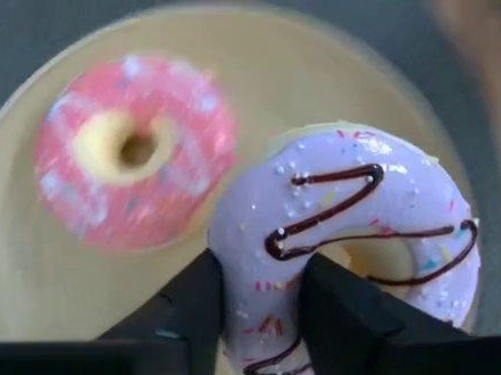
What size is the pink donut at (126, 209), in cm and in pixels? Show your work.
Real span ≈ 7.7 cm
Edges: (74, 231), (190, 66)
Span in the image = √((190 - 74)² + (231 - 66)²) = 202 px
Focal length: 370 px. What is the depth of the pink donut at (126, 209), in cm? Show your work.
Distance = focal length · real span / span in the image = 370 · 7.7 / 202 = 14.1 cm
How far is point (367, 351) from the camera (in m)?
0.06
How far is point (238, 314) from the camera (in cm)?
8.9
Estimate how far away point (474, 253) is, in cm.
9.4
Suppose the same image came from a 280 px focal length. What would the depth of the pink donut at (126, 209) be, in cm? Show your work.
Distance = focal length · real span / span in the image = 280 · 7.7 / 202 = 10.7 cm
